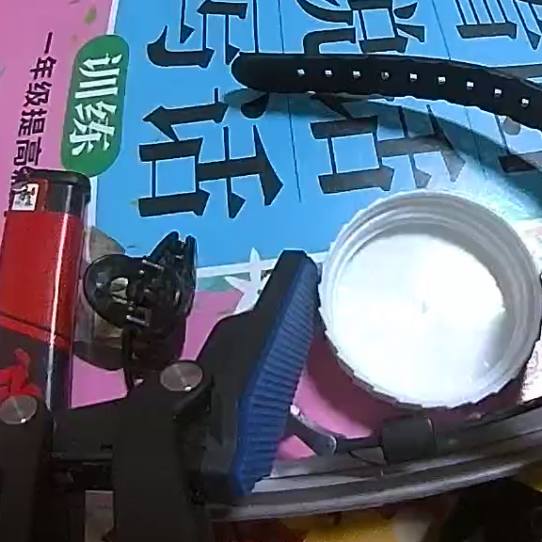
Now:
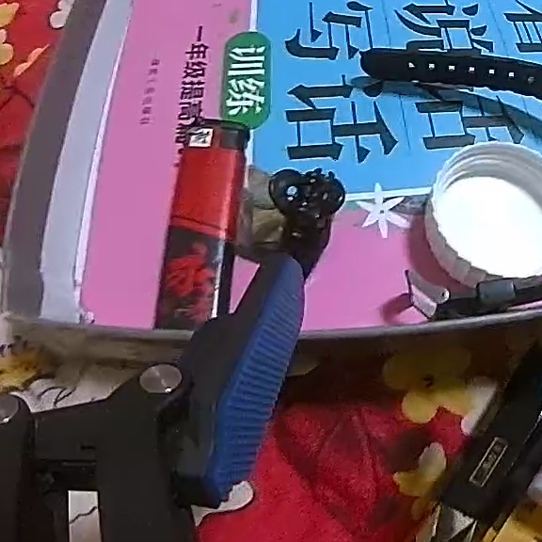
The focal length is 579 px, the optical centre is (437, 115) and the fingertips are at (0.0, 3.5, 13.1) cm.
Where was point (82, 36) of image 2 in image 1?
out of view
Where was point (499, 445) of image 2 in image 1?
out of view
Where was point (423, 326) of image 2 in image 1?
[305, 482]
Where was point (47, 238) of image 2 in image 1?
out of view
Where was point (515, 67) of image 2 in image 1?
[448, 70]
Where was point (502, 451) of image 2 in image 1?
out of view
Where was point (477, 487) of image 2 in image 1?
out of view
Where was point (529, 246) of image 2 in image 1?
[466, 344]
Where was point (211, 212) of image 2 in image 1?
[35, 304]
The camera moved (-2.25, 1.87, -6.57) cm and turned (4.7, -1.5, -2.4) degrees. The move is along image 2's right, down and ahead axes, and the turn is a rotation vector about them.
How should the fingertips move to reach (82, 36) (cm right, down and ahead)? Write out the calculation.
Same point in image 1: out of view, so can't triangulate
Depth ≈ 19.5 cm
Right of the camera ≈ -13.9 cm
Down from the camera ≈ -3.1 cm
Offset = (right, down, depth) - fingertips = (-13.9, -3.1, 19.5) - (0.0, 3.5, 13.1) = (-13.9, -6.6, 6.4) cm
Between the fingers? no
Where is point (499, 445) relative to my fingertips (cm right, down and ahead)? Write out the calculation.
Same point in image 1: out of view, so can't triangulate
Depth ≈ 14.5 cm
Right of the camera ≈ 1.8 cm
Down from the camera ≈ 9.4 cm
Offset = (right, down, depth) - fingertips = (1.8, 9.4, 14.5) - (0.0, 3.5, 13.1) = (1.8, 5.9, 1.4) cm
Between the fingers? no
